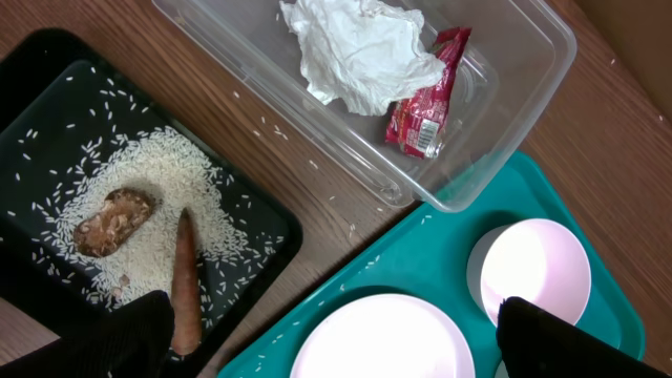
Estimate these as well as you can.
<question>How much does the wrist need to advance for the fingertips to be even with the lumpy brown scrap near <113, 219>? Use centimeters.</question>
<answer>About 16.9cm</answer>
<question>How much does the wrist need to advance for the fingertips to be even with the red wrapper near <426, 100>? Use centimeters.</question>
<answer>About 26.5cm</answer>
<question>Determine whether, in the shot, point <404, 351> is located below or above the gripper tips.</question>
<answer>Below</answer>
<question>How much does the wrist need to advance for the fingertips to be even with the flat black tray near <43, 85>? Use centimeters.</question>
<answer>About 23.0cm</answer>
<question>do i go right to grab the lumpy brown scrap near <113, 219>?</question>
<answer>No</answer>
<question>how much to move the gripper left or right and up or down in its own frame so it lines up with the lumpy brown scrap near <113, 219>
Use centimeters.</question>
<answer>Left 18.4cm and down 7.3cm</answer>
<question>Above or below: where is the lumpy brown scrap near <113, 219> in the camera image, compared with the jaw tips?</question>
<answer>Above</answer>
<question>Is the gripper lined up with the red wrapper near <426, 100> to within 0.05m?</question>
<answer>No</answer>
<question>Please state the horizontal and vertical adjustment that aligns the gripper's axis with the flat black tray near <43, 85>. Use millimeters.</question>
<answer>Left 254mm and up 25mm</answer>
